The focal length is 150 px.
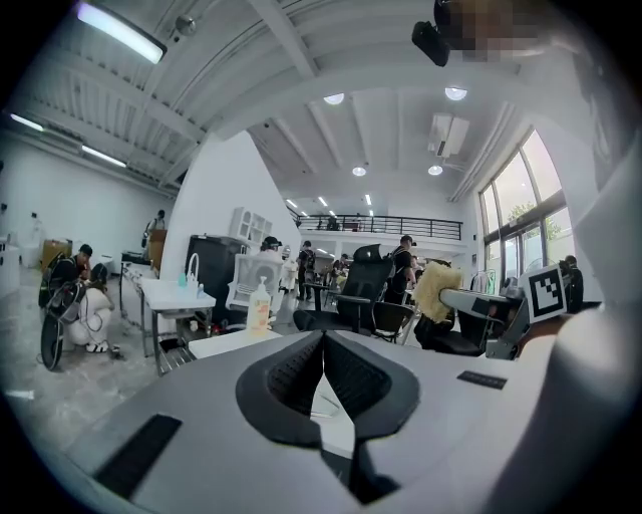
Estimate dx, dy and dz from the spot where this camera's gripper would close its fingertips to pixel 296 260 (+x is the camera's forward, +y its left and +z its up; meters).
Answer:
(4.880, 0.825, -0.135)

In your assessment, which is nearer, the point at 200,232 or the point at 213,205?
the point at 200,232

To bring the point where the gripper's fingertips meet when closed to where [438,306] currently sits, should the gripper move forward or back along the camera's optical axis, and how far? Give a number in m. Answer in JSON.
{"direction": "forward", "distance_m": 0.086}

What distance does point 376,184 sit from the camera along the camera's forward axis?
588.1cm

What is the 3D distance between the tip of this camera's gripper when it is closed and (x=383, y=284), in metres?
1.09

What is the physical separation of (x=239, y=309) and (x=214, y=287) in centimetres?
43.7

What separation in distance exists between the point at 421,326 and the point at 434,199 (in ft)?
22.12

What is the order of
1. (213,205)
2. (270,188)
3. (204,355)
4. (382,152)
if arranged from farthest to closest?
(382,152), (270,188), (213,205), (204,355)

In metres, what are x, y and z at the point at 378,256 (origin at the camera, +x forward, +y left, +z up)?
(1.203, -0.474, -0.014)

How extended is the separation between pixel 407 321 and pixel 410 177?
647.6 centimetres

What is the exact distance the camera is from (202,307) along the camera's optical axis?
89.9 cm

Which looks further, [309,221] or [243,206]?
[309,221]

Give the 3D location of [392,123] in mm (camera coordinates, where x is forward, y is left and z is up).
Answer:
(3618, -2247, 4111)

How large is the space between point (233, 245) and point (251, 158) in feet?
8.39

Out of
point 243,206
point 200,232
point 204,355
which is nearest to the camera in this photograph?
point 204,355

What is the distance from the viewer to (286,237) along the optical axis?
14.726 ft

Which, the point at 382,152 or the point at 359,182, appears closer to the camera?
the point at 382,152

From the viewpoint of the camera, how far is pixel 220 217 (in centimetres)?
232.1

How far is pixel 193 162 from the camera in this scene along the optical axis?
4.599ft

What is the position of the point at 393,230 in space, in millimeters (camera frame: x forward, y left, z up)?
(5857, -2989, 1007)

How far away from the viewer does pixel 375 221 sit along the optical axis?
624.9 centimetres

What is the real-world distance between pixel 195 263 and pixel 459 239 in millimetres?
7565

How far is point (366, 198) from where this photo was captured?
6299mm

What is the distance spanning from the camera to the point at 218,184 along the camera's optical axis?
208.8 cm

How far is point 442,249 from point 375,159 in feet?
14.31

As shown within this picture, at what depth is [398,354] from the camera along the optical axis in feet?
0.21

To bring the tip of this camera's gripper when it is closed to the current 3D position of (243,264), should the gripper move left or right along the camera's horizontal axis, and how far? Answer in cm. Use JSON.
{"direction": "left", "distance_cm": 71.5}
